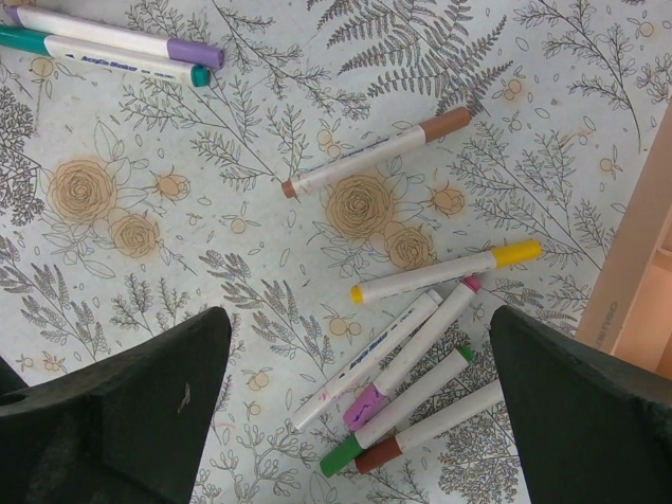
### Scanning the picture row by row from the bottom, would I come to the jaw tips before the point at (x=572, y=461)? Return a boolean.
False

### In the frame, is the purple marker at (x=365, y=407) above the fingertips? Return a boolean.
False

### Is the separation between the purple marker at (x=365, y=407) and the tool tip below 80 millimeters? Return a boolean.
False

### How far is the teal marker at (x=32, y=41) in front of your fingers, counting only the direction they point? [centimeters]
18.5 centimeters

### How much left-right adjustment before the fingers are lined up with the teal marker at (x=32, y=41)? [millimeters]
Left by 192 millimeters

